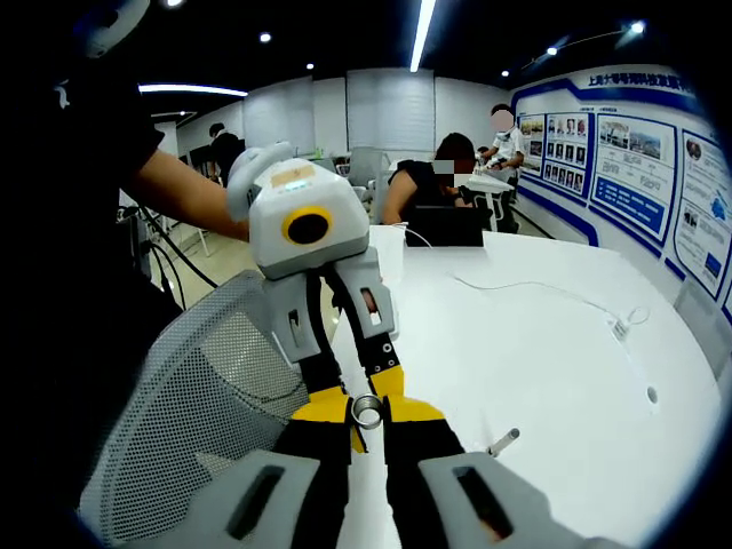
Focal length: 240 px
Can you tell how far the spot at (551, 196) is from the camera?
A: 255 centimeters B: 364 centimeters C: 519 centimeters D: 741 centimeters
=> A
Can you tell how far the spot at (263, 168) is from the camera?
A: 12 centimeters B: 3 centimeters C: 6 centimeters D: 2 centimeters
=> A
Can you tell how far the spot at (384, 343) is from the camera?
A: 7 centimeters B: 14 centimeters
=> B
Can you tell how far the spot at (482, 203) is from the camera?
A: 96 centimeters B: 207 centimeters C: 21 centimeters D: 45 centimeters
=> B
Can you tell how far the spot at (260, 101) is from the camera?
A: 348 centimeters B: 35 centimeters C: 162 centimeters D: 76 centimeters
=> A
Can you tell how far the spot at (367, 389) is from the camera?
A: 7 centimeters B: 14 centimeters C: 58 centimeters D: 28 centimeters
=> D
the camera and the spot at (480, 95) less than 200 centimeters apart?
A: Yes B: No
=> B
